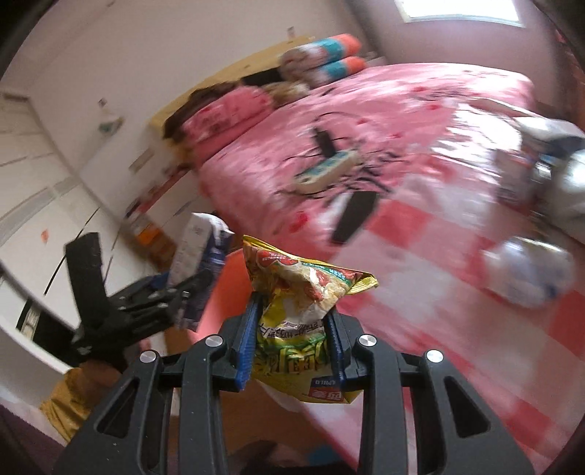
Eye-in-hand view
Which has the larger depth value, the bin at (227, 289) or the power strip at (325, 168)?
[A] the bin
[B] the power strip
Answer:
[B]
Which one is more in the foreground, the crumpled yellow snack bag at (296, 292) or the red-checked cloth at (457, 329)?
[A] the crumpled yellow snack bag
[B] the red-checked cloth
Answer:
[A]
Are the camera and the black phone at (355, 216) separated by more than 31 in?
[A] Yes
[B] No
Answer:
[B]
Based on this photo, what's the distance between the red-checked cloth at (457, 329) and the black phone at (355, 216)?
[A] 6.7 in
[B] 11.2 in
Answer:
[B]
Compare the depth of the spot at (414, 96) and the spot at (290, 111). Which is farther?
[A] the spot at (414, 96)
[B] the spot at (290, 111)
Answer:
[B]
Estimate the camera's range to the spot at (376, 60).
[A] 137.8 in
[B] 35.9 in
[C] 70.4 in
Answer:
[C]
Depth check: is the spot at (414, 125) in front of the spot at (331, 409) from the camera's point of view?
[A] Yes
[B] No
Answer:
[B]
